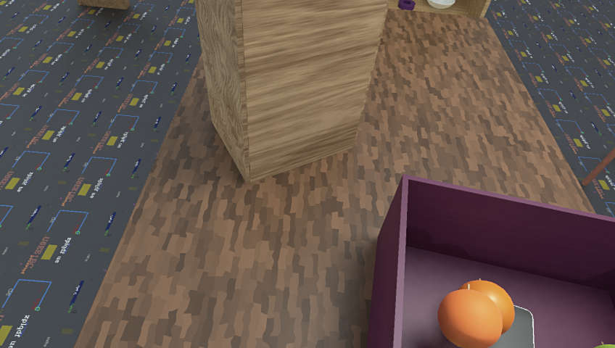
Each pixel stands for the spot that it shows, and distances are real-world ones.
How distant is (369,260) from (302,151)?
245 millimetres

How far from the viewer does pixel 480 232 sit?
1.960 ft

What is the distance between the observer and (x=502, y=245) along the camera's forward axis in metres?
0.61

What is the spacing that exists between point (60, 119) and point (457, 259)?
2016mm

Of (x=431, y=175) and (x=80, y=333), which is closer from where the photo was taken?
(x=80, y=333)

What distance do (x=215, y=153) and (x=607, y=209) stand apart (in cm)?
193.6

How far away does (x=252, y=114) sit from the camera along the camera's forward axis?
0.61 metres

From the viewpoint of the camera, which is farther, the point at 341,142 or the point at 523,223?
the point at 341,142

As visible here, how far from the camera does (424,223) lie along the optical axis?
61.1cm

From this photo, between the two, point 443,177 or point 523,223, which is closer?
point 523,223

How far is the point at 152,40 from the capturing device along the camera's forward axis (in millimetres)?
2480

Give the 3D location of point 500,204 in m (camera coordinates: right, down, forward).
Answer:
(0.277, 0.044, 0.544)

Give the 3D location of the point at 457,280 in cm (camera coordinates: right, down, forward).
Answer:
(24.8, 17.6, 63.0)

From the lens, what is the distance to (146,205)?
2.241 feet

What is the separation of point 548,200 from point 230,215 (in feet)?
2.07

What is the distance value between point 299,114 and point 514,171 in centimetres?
49.1

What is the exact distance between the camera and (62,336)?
1255 mm

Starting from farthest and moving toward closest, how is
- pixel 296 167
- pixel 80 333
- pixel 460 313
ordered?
pixel 296 167
pixel 80 333
pixel 460 313

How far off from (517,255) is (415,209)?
7.65 inches

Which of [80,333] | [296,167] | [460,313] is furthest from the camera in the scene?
[296,167]

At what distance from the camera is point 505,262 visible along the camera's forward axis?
64.0 cm

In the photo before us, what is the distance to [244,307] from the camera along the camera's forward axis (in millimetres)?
576

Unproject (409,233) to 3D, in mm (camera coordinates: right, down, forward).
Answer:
(171, 99, 637)
